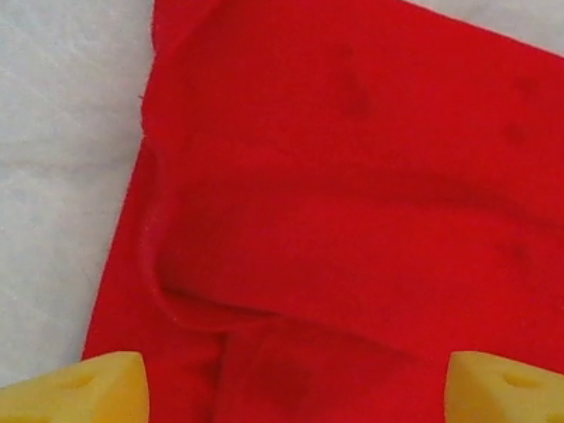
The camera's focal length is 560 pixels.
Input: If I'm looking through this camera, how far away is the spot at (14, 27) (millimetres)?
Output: approx. 149 millimeters
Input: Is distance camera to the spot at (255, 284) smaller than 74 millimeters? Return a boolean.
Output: false
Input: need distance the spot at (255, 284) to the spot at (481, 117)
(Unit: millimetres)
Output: approx. 92 millimeters
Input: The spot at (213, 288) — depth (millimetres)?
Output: approx. 164 millimeters
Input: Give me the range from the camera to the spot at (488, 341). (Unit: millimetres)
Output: approx. 189 millimeters
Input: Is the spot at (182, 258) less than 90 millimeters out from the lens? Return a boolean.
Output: false
